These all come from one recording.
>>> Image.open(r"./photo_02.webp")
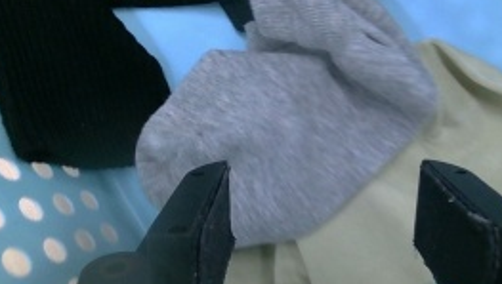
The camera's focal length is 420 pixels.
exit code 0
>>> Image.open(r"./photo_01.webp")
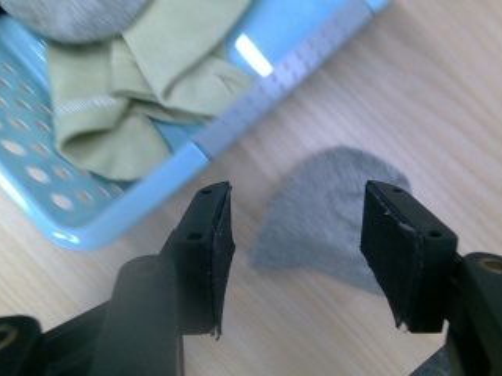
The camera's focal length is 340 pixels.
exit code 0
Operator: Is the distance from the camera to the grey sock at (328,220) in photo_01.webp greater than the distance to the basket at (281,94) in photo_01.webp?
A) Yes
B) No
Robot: A) Yes
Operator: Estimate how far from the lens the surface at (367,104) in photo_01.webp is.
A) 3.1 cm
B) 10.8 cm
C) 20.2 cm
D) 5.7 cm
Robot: C) 20.2 cm
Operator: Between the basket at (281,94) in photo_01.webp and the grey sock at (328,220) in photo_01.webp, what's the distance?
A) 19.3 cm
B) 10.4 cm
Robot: B) 10.4 cm
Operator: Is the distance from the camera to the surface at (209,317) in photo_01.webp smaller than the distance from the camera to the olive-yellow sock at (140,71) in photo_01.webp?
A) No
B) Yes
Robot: B) Yes
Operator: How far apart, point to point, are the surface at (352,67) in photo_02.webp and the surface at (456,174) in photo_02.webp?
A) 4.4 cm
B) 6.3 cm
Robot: B) 6.3 cm
